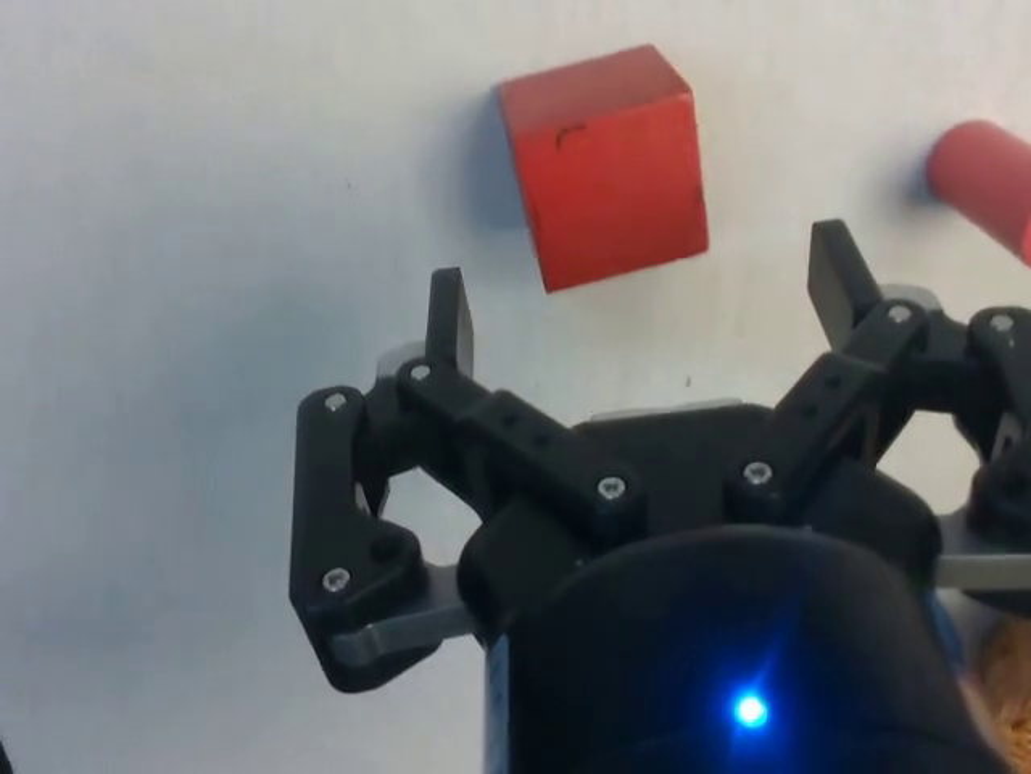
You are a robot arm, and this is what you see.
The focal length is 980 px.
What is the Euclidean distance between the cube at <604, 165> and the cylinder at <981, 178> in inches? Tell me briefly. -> Somewhere around 5.0 inches.
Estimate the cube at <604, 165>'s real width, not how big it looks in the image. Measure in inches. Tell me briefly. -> About 1.9 inches, judging by the image.
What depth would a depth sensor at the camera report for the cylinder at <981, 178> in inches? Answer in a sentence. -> It's 12.0 inches away.
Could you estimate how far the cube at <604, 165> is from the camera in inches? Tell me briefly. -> About 10.4 inches from the camera.
